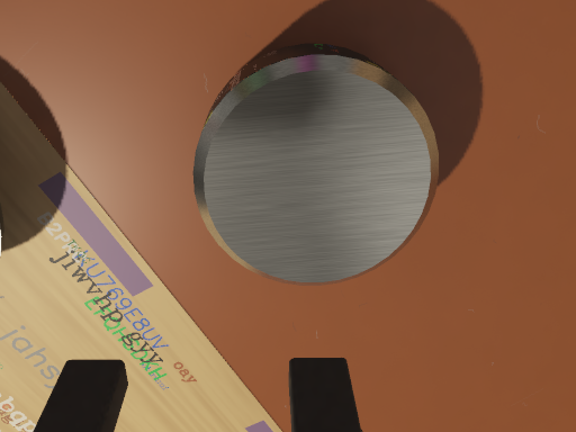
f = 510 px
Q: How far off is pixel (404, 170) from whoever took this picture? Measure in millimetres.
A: About 173 millimetres
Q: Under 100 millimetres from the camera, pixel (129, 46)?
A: Nope
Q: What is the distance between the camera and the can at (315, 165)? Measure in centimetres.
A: About 17.0 centimetres
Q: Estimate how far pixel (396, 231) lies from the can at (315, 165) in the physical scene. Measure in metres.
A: About 0.039 metres
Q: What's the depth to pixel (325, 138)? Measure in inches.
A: About 6.6 inches
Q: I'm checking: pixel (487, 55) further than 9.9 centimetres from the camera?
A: Yep
